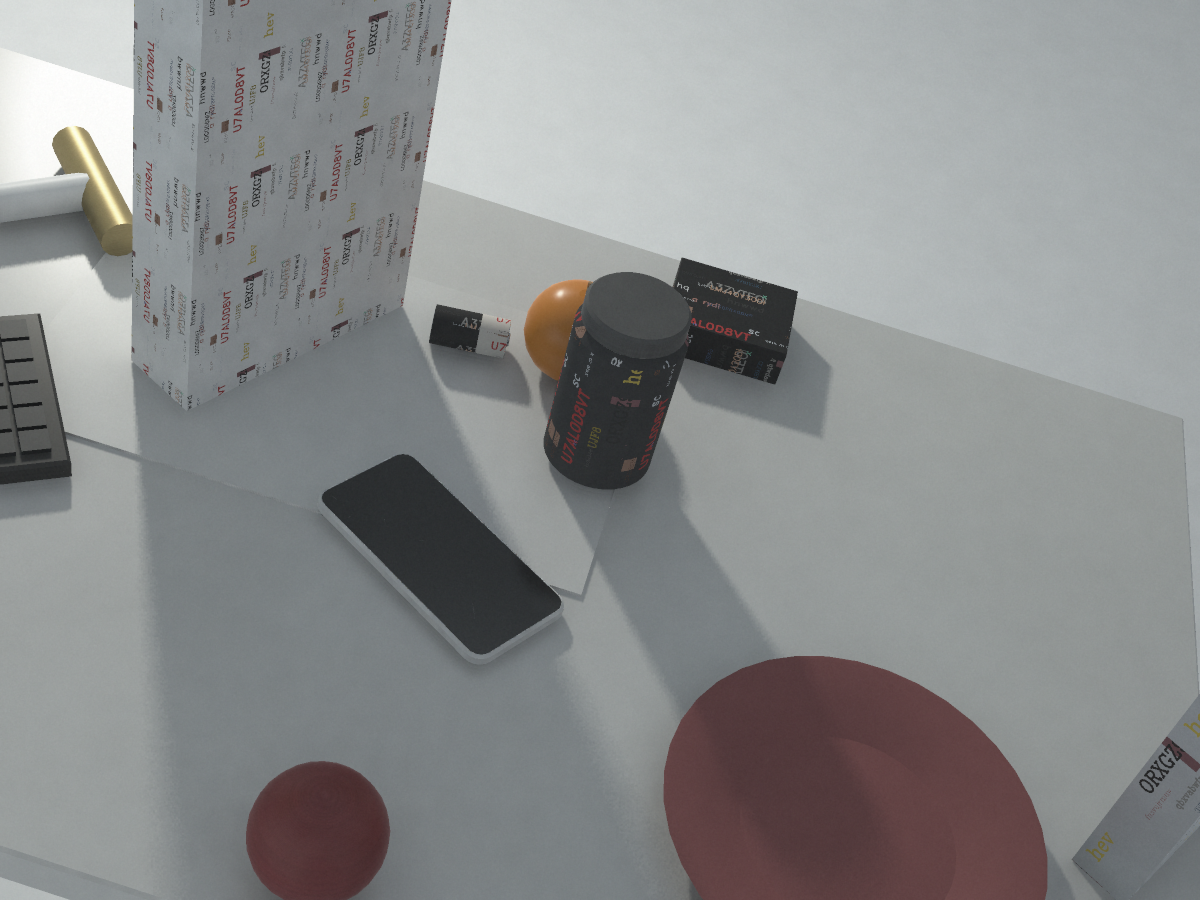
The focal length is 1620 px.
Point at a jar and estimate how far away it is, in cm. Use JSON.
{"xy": [617, 380], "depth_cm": 93.2}
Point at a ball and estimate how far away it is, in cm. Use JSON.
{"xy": [317, 832], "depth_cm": 72.8}
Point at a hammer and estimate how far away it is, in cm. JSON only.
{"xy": [74, 192], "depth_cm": 106.6}
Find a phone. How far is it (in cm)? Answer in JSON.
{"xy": [441, 558], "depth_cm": 92.6}
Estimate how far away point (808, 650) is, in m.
0.948
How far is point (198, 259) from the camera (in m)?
0.899
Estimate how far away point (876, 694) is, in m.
0.916
